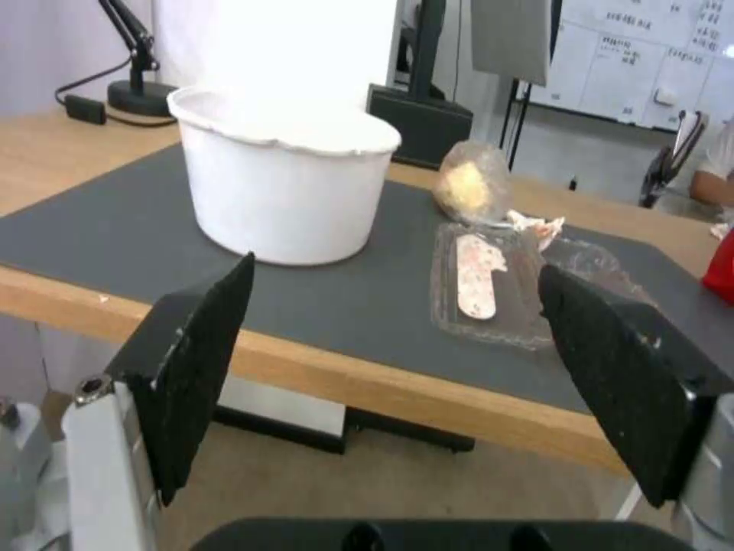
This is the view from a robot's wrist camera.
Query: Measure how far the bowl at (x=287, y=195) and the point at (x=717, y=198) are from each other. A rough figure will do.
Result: My estimate is 218 cm.
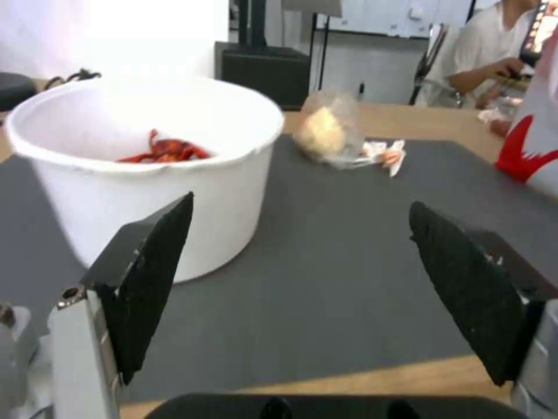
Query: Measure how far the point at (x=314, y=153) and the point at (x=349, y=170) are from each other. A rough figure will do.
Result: My estimate is 6 cm.
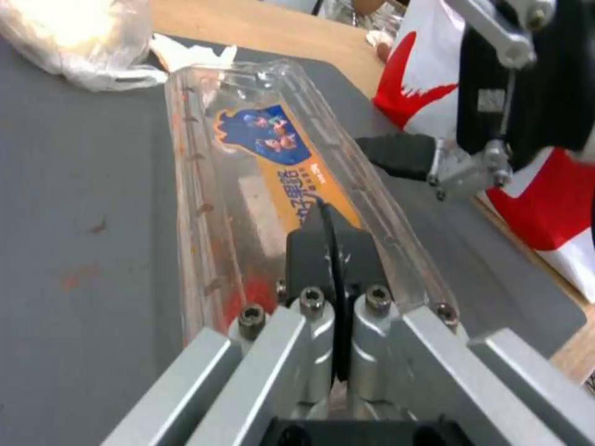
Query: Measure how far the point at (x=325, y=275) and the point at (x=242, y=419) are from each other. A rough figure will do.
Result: My estimate is 5 cm.
